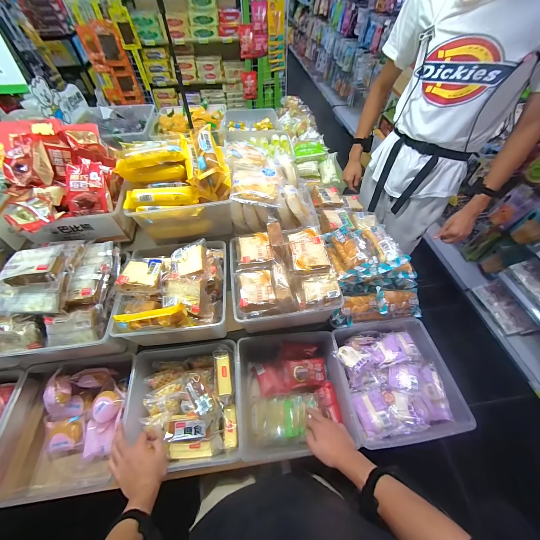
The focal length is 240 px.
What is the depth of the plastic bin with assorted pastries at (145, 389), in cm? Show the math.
Opposite edges: (178, 346), (178, 460)
Physical span: about 32.2 cm
Apparent span = 460 - 346 = 114 px
Distance = focal length * physical span / apparent span = 240 * 32.2 / 114 = 67.8 cm
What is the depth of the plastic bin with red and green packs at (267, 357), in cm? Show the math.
Opposite edges: (298, 332), (298, 457)
Physical span: about 37.4 cm
Apparent span = 457 - 332 = 125 px
Distance = focal length * physical span / apparent span = 240 * 37.4 / 125 = 71.8 cm
